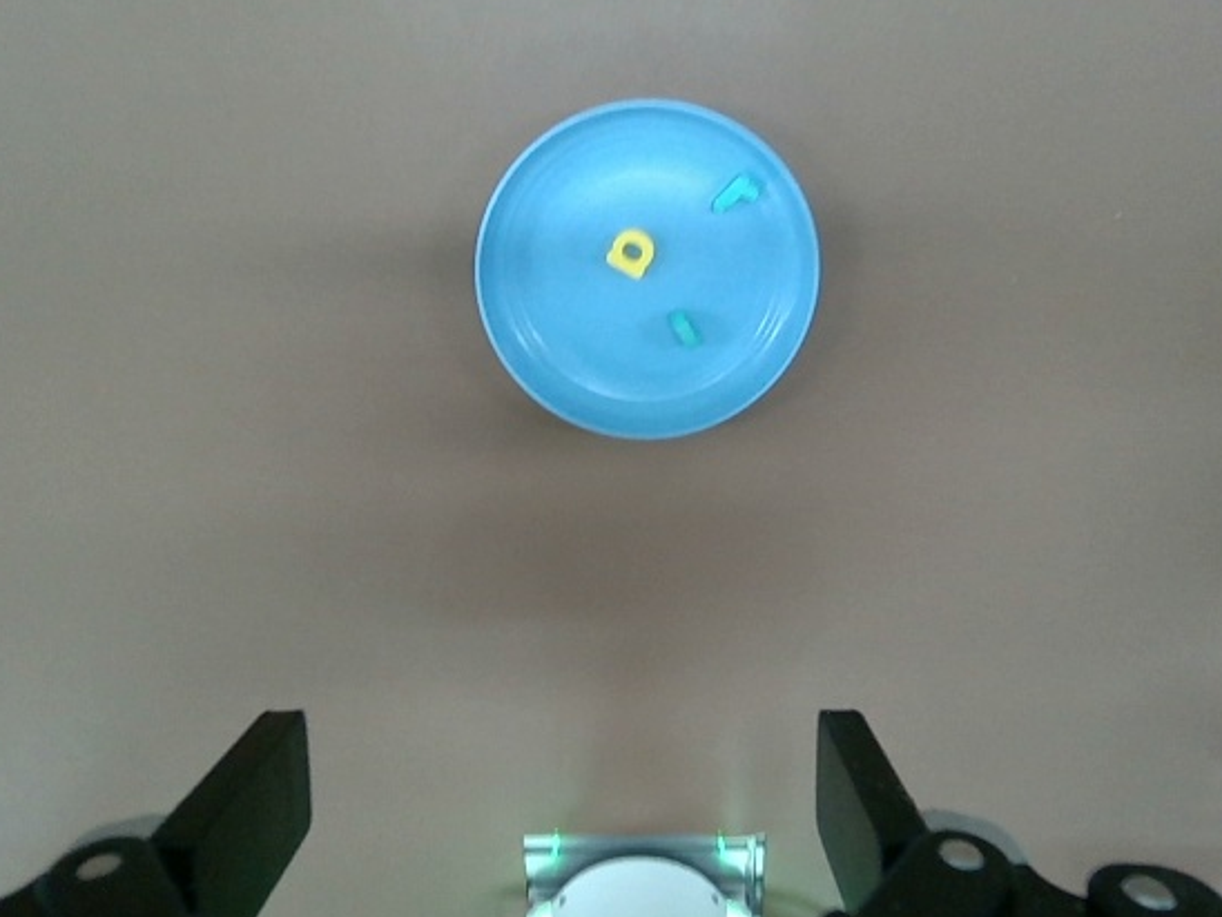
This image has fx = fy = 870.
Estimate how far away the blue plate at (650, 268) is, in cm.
50.0
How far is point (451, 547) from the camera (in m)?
0.588
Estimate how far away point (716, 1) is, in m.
0.468
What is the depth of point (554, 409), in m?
0.526
